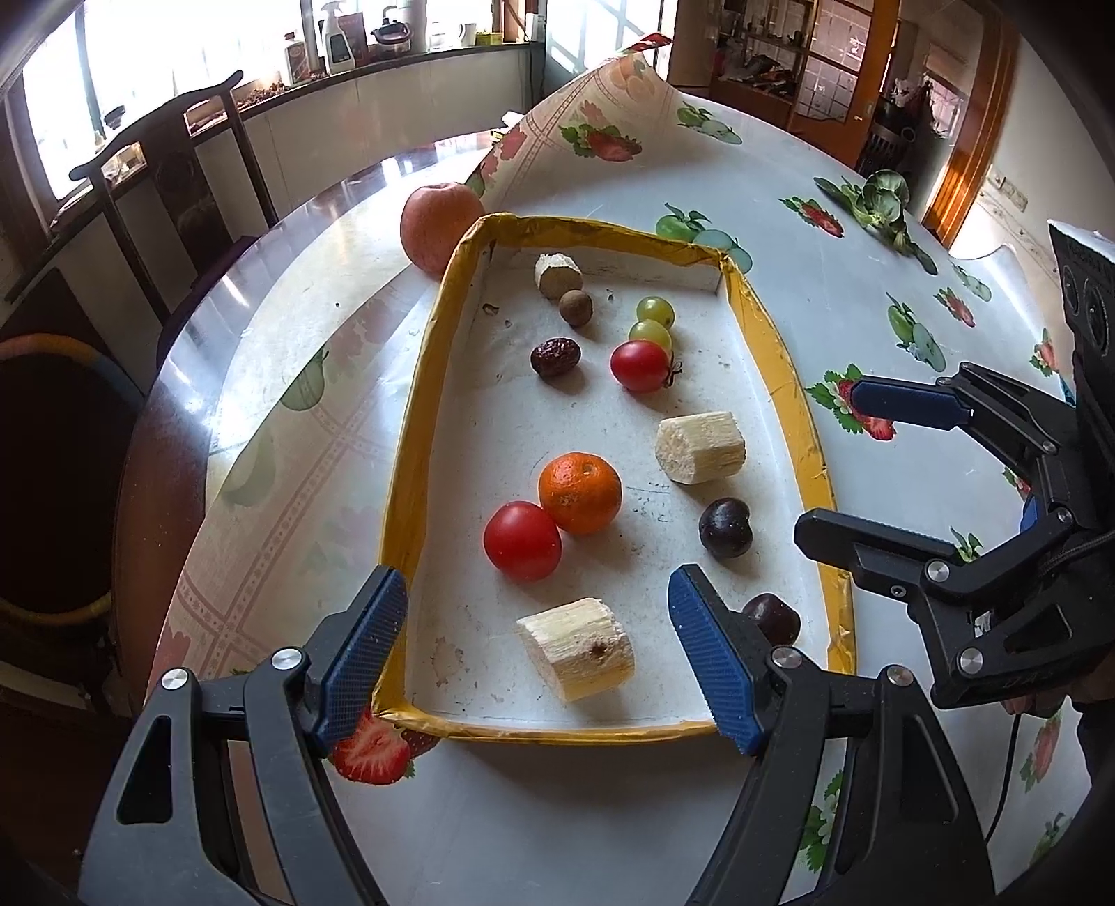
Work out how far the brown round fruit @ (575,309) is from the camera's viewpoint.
25.3 centimetres from the camera.

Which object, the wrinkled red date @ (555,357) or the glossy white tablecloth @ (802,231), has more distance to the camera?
It would be the glossy white tablecloth.

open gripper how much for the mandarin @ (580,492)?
Just about 3.3 centimetres.

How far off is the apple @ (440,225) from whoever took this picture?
The apple @ (440,225) sits about 27.1 centimetres away.

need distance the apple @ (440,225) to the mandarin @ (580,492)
The distance is about 22.3 centimetres.

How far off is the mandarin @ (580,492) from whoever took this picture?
About 17.1 centimetres.

